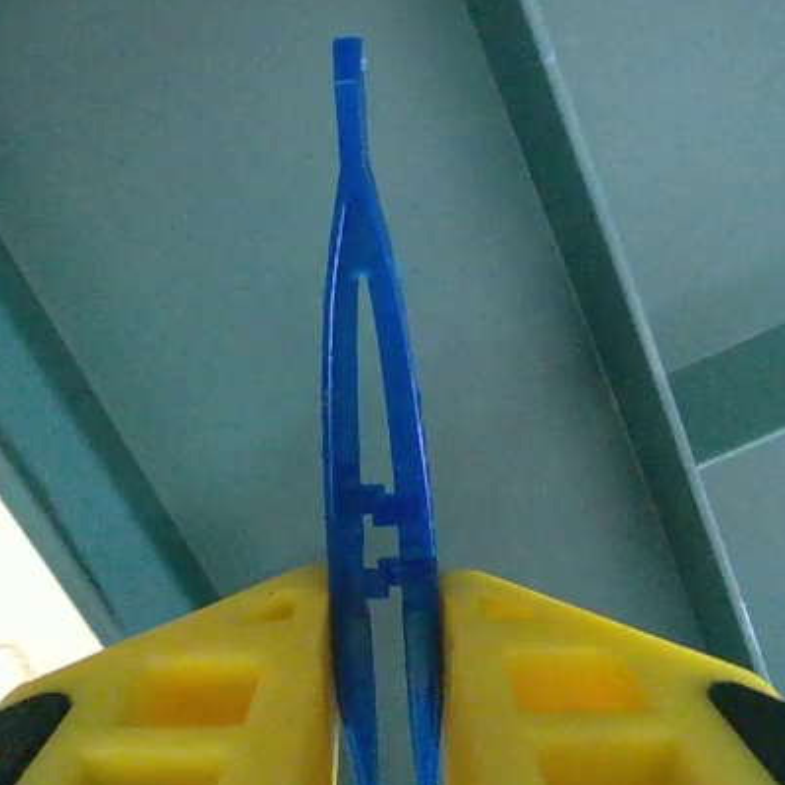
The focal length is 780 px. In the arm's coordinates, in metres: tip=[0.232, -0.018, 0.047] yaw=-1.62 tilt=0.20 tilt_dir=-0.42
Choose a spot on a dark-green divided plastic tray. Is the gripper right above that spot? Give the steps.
Dark-green divided plastic tray: at (120, 128)
Where the gripper would land: (375, 499)
Gap right in the image ≈ -0.034 m
Gap up in the image ≈ 0.056 m
Image right, in the arm's axes = (cos(yaw), sin(yaw)) = (cos(-1.62), sin(-1.62)) = (-0.049, -0.999)
Image up, in the arm's axes = (-sin(yaw), cos(yaw)) = (0.999, -0.049)
Move = gap right × image right + gap up × image up = -0.034 × (-0.049, -0.999) + 0.056 × (0.999, -0.049) = (0.058, 0.031) m
Target = tip + move = (0.232, -0.018) + (0.058, 0.031) = (0.290, 0.013) m
Length of the move = √(0.058² + 0.031²) = 0.066 m
Lined up (within 0.02 m)? 0.066 ≥ 0.02, so no
